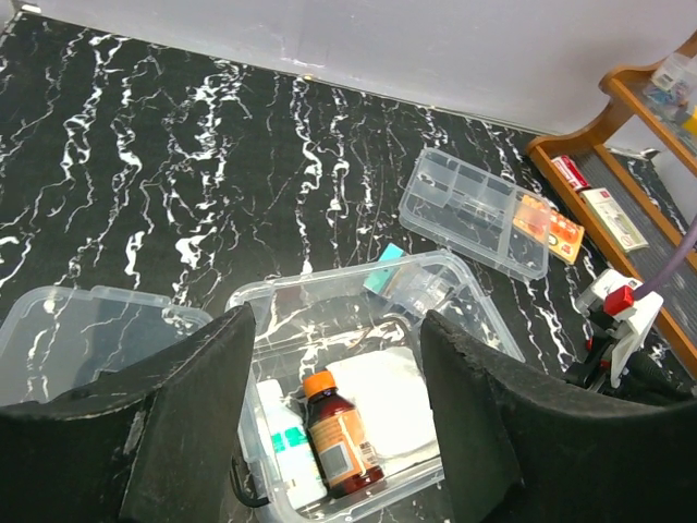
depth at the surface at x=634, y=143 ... 33.6 inches
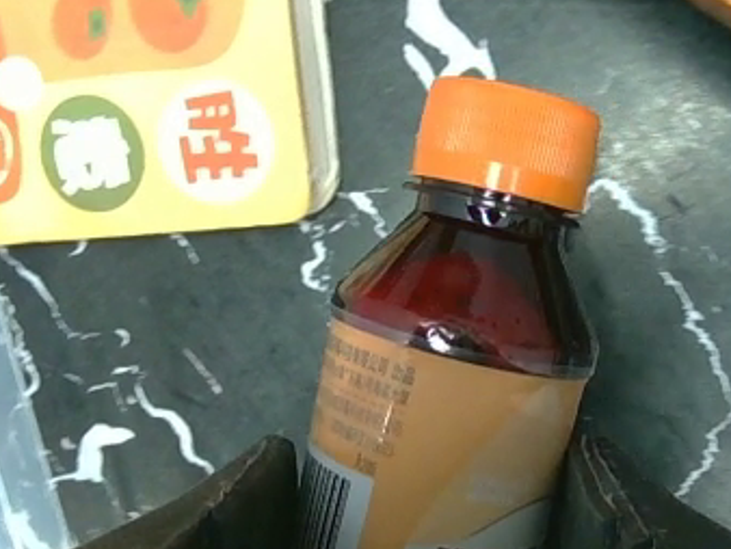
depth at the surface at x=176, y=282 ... 7.1 inches
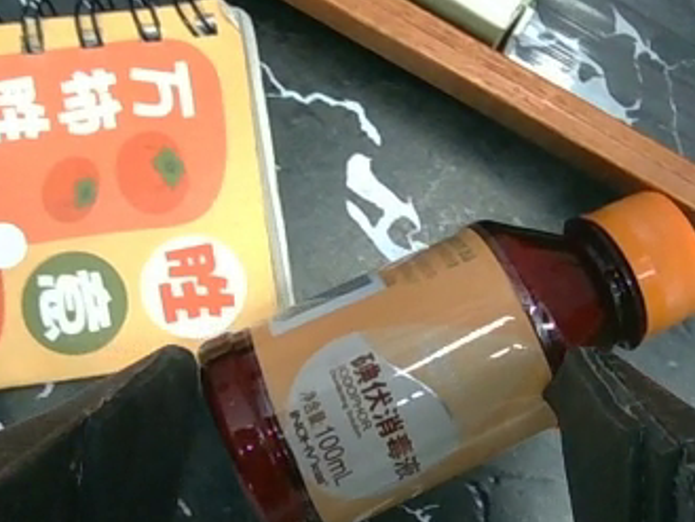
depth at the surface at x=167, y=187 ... 7.3 inches
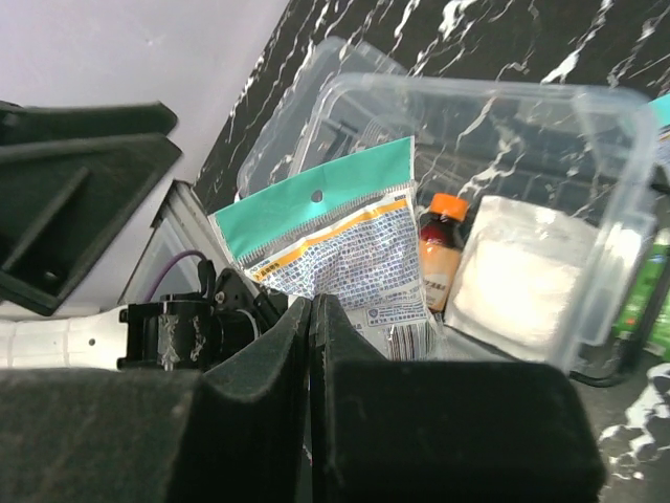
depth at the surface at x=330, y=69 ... 18.7 inches
